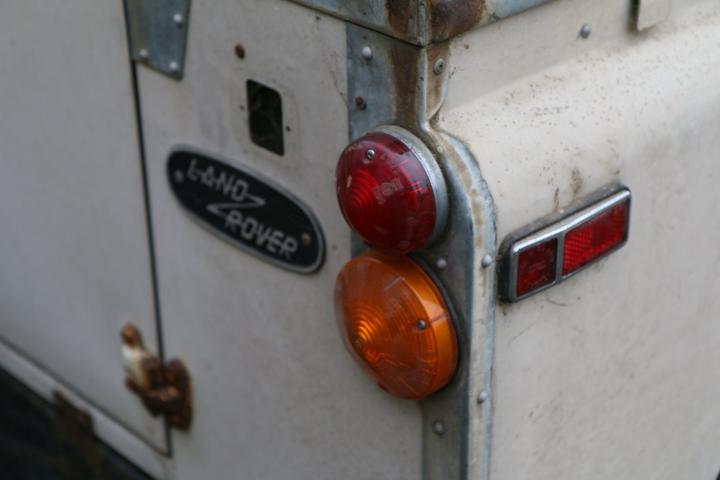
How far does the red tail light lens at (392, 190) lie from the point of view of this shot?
71.3 cm

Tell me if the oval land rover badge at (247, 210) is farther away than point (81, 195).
no

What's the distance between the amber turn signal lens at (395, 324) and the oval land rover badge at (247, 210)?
14.6 cm

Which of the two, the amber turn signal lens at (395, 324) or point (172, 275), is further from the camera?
point (172, 275)

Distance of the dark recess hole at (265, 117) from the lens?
80.4 cm

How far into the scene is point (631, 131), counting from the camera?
78.2 cm

